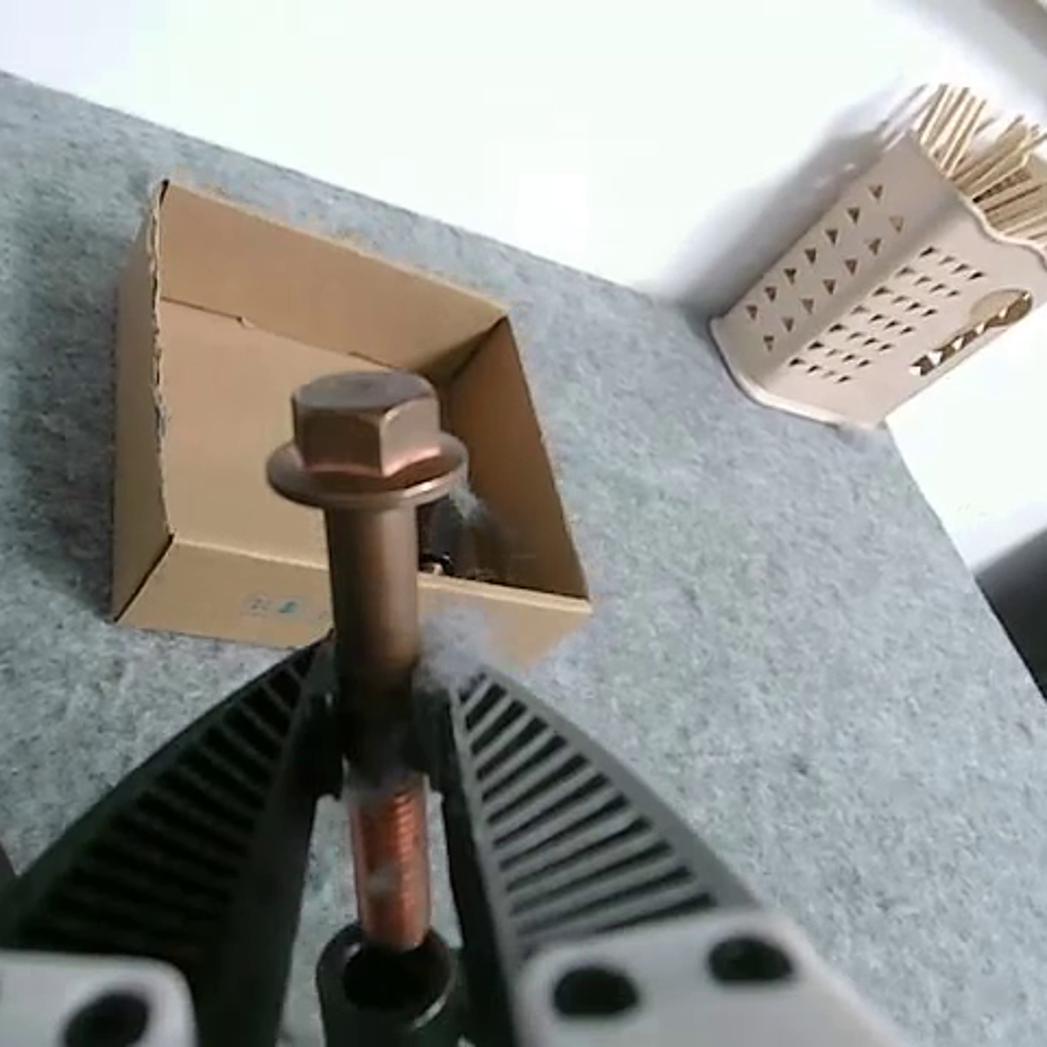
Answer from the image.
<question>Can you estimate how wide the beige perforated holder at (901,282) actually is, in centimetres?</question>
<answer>15.9 cm.</answer>
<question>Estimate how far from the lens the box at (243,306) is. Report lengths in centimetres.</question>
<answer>39.8 cm.</answer>
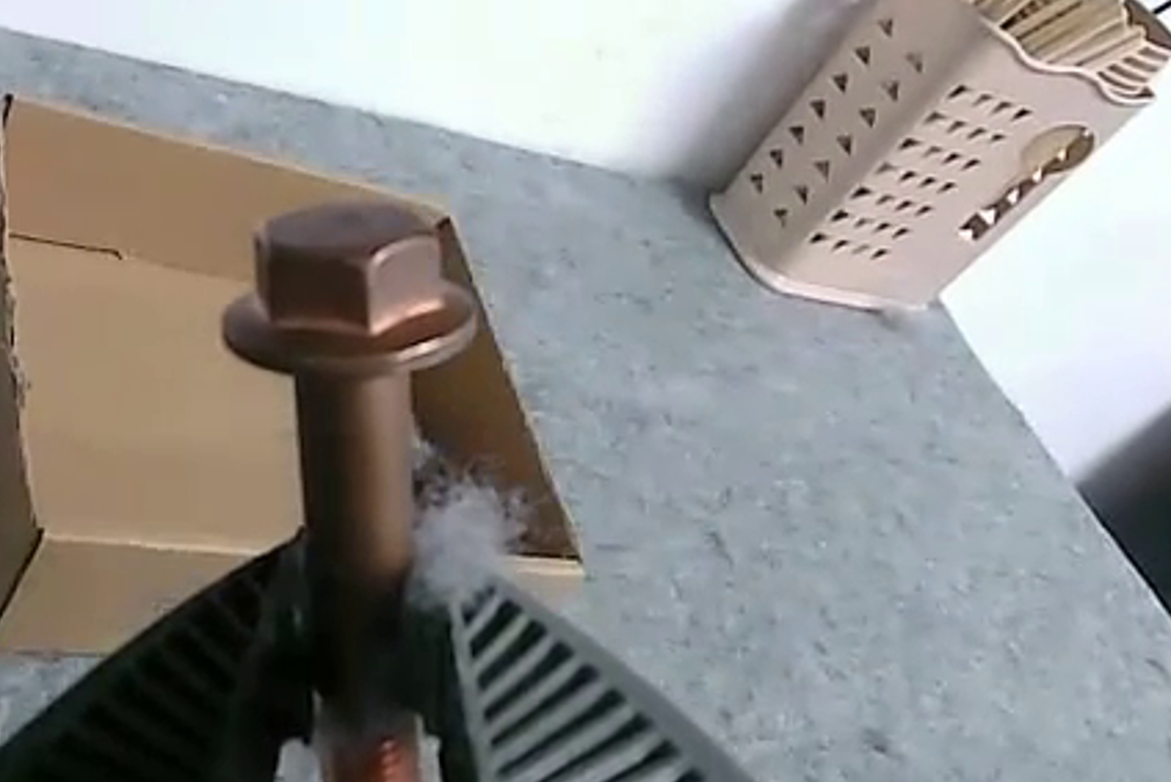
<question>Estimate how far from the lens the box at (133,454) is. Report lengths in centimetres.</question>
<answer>36.0 cm.</answer>
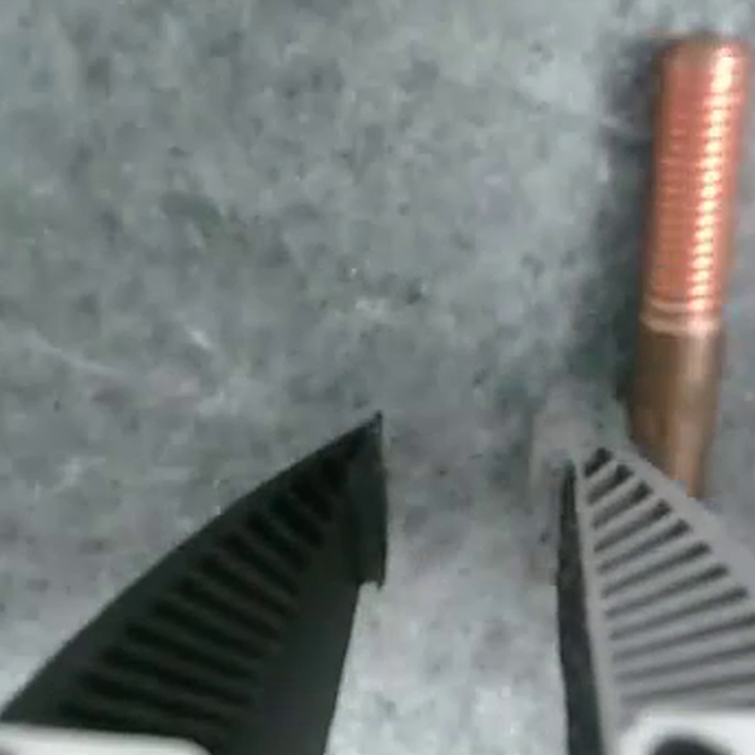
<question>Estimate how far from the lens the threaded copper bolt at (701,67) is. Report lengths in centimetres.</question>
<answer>9.6 cm.</answer>
